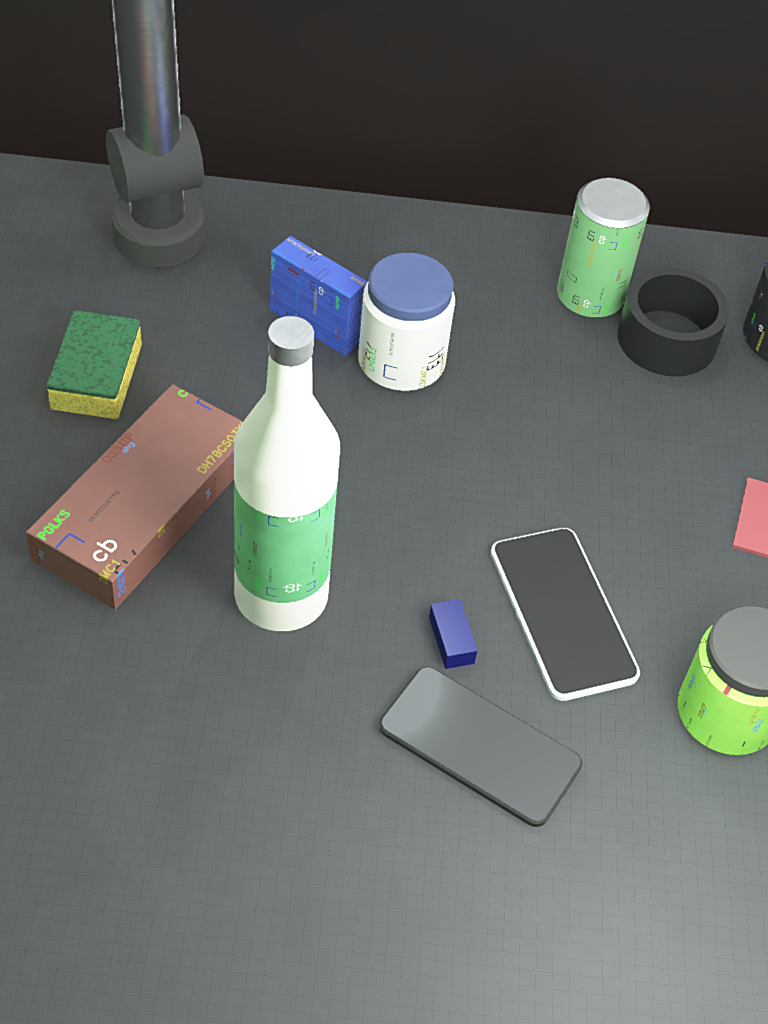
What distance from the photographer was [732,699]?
114.0 centimetres

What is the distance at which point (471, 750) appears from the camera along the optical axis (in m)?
1.178

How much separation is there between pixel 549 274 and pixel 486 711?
0.506 metres

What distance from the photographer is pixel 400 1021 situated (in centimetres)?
105.5

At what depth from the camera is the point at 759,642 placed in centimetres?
114.8

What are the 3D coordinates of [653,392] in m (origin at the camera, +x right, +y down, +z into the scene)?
(0.248, -0.110, 1.430)

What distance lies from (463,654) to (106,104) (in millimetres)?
892

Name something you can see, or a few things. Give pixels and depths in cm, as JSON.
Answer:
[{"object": "phone", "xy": [564, 614], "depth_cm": 126.1}]

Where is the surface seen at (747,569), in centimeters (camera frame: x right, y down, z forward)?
(30.7, 4.9, 131.3)

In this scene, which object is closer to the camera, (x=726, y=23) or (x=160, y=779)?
(x=160, y=779)

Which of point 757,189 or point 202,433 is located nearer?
point 202,433

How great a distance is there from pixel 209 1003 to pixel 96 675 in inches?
10.86

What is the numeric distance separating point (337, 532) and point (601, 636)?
0.774 feet

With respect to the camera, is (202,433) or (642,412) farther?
(642,412)

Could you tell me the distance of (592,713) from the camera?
3.986ft

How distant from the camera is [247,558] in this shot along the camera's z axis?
1180 mm

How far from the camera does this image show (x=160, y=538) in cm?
125.2

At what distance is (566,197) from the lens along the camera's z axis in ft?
6.019
